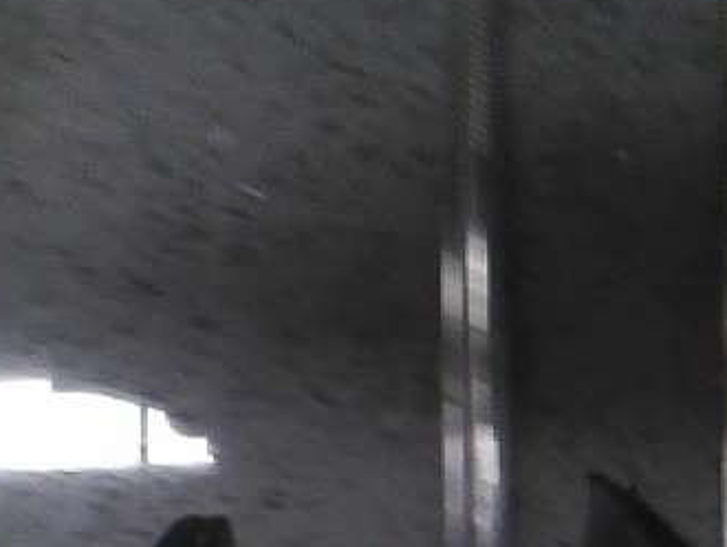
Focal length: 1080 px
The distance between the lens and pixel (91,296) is 20.0 cm.
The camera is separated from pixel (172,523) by 20.5 cm.
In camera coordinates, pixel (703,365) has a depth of 21.0 cm.
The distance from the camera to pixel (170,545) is 10.5 cm.
